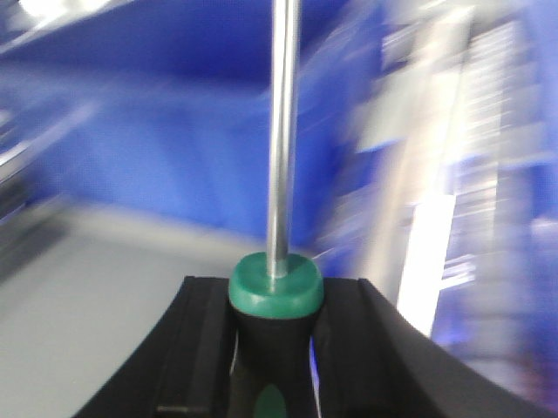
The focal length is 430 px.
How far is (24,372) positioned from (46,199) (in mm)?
219

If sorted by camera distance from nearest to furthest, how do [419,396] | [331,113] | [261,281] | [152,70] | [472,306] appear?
[419,396], [261,281], [472,306], [331,113], [152,70]

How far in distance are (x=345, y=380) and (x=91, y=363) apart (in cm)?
30.4

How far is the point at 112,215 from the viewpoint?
1.509 feet

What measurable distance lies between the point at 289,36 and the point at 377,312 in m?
0.06

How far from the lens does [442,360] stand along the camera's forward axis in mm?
76

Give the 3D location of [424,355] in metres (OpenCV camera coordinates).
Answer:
(0.026, 0.029, 0.077)

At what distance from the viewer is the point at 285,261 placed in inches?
4.17

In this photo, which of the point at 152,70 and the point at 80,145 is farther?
the point at 152,70

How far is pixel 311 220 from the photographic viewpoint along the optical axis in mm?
381

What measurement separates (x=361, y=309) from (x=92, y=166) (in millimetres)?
392

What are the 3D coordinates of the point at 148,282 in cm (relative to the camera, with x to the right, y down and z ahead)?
(-11.3, 7.8, 38.4)

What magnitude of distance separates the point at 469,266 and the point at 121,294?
0.29 m

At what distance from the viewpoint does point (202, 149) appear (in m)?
0.35

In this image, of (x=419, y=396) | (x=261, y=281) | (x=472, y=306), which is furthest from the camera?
(x=472, y=306)

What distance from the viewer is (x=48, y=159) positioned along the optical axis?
1.503ft

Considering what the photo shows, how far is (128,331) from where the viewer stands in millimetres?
345

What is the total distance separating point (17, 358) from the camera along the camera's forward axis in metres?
0.34

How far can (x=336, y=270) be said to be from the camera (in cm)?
35.7

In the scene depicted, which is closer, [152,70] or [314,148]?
[314,148]

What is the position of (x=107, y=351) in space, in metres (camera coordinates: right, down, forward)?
(-0.129, 0.120, 0.333)

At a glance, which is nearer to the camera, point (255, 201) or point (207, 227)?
point (255, 201)
